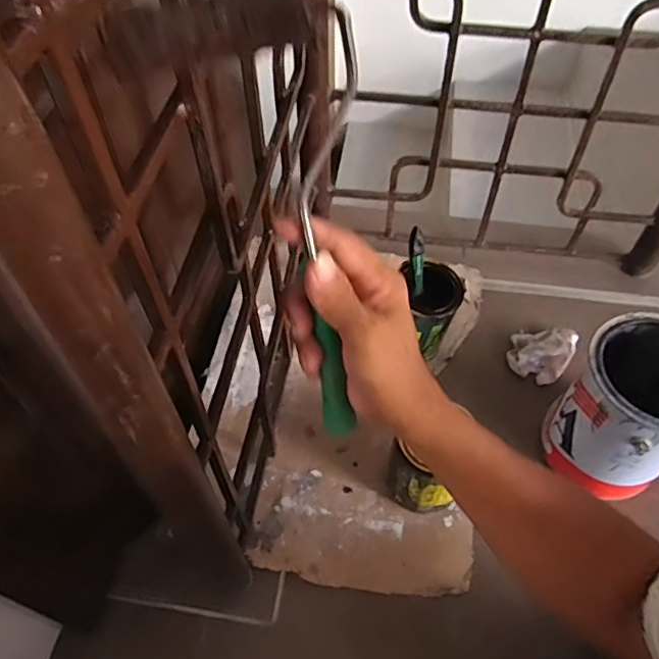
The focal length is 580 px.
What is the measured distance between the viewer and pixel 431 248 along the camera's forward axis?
1.073 m

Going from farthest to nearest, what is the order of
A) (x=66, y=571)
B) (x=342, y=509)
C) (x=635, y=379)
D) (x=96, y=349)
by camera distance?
(x=635, y=379) → (x=342, y=509) → (x=66, y=571) → (x=96, y=349)

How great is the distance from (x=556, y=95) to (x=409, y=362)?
163.8 centimetres

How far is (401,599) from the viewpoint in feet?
2.398

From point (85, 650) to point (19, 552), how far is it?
139mm

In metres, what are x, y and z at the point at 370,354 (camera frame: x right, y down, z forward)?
(0.025, 0.016, 0.347)

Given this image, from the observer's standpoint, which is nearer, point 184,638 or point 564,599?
point 564,599

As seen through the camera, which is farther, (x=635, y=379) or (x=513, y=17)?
(x=635, y=379)

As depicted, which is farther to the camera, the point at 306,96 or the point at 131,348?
the point at 306,96

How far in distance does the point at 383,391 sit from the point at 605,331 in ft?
1.567

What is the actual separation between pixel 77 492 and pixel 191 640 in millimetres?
232

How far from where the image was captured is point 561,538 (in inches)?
15.31

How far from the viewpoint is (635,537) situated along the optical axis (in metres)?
0.397

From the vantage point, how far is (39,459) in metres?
0.694

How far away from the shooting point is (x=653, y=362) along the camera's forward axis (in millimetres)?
842

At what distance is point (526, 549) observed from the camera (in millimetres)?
395

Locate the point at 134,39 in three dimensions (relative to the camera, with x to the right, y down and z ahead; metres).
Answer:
(-0.098, -0.146, 0.305)

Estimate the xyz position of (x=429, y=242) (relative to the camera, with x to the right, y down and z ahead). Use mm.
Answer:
(185, -158, 1080)

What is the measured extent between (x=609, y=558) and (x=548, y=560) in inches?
1.59

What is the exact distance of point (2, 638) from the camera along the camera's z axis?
0.599m

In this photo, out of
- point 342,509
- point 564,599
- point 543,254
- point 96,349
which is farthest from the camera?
point 543,254

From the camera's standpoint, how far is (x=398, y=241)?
106.5 centimetres

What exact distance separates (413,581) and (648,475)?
0.332 meters
